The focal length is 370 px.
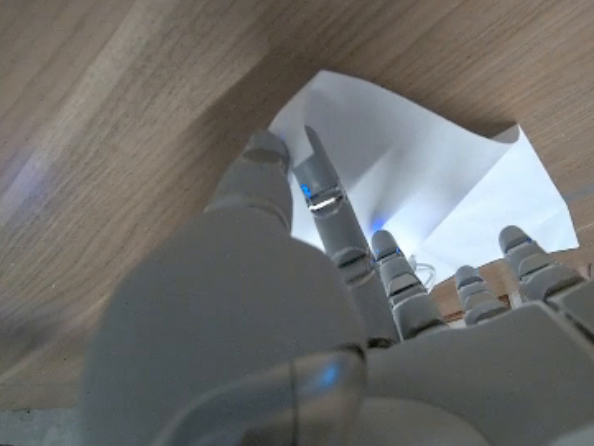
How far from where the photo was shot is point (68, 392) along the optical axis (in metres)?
0.754

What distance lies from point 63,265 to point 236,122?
0.219 meters

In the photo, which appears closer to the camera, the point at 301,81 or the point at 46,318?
the point at 301,81

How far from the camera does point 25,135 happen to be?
0.224 m

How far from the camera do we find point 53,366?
599 millimetres

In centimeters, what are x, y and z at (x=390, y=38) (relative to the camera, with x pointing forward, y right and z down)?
(18.0, 4.8, -8.4)

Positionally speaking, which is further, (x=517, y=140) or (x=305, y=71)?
(x=517, y=140)

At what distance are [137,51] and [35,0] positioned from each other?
35mm

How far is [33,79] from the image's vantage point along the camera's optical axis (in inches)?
7.70

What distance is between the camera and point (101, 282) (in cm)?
38.0

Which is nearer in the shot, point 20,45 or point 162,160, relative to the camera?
point 20,45

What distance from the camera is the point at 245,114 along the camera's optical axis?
0.217m

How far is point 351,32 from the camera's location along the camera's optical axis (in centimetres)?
17.7

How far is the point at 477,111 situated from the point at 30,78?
23.5 cm

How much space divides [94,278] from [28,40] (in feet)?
0.776

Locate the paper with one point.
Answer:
[431,167]

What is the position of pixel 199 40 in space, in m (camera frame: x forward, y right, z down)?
(0.180, -0.041, -0.076)

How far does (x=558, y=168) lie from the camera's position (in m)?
0.276
